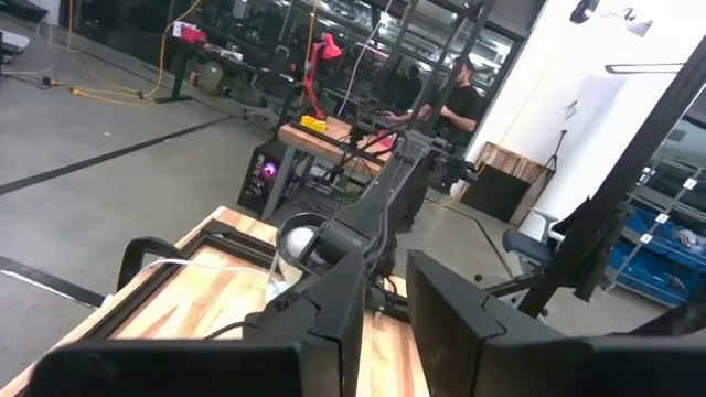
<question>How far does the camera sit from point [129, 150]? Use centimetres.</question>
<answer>287 cm</answer>
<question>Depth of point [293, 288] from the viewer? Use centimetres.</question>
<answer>41 cm</answer>
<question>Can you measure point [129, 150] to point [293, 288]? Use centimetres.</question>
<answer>306 cm</answer>
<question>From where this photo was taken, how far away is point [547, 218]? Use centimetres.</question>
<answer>315 cm</answer>
